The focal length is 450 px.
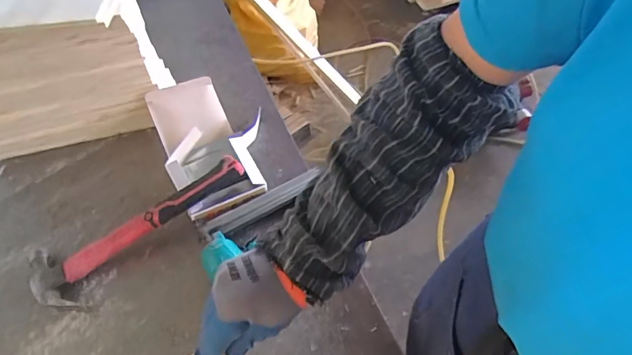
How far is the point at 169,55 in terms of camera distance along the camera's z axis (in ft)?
3.021

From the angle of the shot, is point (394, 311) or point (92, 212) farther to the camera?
point (394, 311)

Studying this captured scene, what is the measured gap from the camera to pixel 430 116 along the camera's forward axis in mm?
405

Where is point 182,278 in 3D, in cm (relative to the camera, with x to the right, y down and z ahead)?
(-19.3, 14.5, 65.2)

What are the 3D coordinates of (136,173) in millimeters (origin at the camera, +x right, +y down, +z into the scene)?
(-305, -6, 766)

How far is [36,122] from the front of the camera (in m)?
0.779

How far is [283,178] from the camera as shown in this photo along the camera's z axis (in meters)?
0.734

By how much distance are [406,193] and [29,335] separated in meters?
0.547

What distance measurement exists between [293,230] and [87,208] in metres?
0.467

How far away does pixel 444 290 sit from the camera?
0.564 metres

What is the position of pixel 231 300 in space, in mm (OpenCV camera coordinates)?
(-76, 111, 405)

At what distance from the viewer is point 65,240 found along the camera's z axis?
27.06 inches

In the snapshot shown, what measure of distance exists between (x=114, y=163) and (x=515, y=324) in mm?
691

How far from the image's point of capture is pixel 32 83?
0.726 metres

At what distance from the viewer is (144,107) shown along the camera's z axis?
806mm

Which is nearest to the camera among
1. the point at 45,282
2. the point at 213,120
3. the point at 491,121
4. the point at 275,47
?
the point at 491,121

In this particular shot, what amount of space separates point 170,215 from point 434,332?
0.394 m

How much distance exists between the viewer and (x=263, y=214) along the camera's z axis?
26.86 inches

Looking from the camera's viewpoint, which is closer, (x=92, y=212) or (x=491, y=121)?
(x=491, y=121)

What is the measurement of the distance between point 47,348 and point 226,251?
0.265 m

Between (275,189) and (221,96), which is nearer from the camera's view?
(275,189)

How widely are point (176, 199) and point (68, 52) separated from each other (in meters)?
0.289

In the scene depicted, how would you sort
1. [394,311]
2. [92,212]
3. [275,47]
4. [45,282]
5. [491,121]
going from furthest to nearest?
[275,47]
[394,311]
[92,212]
[45,282]
[491,121]
